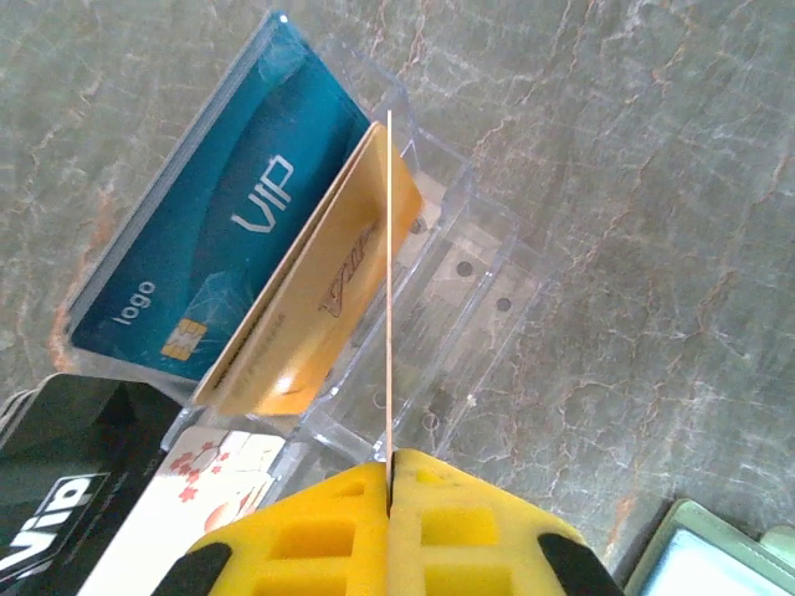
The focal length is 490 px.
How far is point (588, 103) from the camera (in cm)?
22.6
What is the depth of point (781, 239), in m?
0.222
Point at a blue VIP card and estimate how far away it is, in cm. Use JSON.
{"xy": [246, 176], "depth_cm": 11.8}
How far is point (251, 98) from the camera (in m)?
0.111
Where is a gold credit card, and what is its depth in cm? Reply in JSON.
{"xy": [275, 365], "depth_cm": 13.5}
